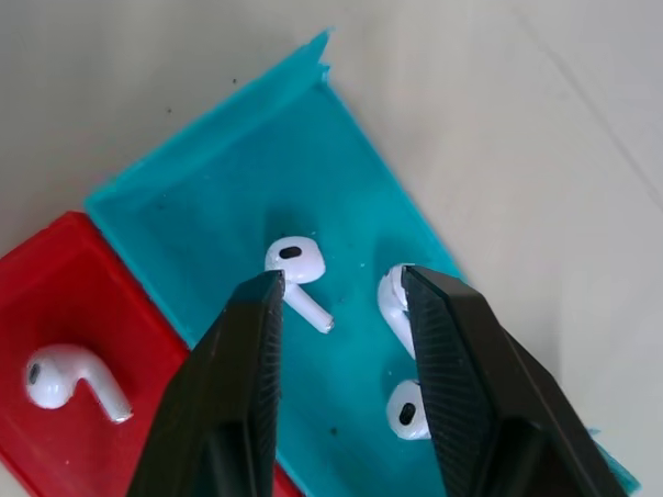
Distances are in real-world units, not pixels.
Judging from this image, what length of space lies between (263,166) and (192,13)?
59 mm

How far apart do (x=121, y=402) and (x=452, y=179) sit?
0.141m

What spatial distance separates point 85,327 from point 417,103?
14.1 centimetres

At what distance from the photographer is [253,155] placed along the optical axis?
151 mm

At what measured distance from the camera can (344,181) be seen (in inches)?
6.17

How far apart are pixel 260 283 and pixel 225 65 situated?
9.9 centimetres

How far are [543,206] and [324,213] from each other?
8.9 centimetres

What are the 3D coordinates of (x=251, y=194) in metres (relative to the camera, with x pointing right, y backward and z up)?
(-0.028, -0.151, 0.019)

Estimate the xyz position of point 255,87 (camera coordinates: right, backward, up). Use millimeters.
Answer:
(-23, -129, 48)

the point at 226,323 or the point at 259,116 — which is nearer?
the point at 226,323

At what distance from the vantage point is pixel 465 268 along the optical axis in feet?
0.553

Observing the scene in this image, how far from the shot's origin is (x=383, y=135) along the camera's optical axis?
16.3 centimetres

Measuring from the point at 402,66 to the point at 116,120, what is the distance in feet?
0.341

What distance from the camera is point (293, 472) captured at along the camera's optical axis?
0.413 ft

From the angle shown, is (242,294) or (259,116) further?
(259,116)

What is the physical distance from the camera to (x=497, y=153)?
17.1 centimetres

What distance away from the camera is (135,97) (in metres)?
0.145

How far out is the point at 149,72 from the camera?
0.146m

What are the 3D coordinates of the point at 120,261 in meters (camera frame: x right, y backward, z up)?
(-0.068, -0.138, -0.004)

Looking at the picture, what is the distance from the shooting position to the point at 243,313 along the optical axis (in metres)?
0.075
